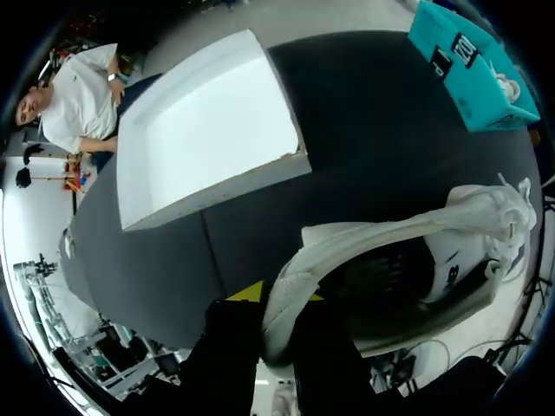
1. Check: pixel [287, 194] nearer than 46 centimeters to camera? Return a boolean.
True
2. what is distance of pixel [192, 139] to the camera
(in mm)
336 millimeters
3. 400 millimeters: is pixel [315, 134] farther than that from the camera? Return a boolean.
False
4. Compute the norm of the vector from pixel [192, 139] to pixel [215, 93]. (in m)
0.115 meters
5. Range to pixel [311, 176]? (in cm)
28.4 centimeters
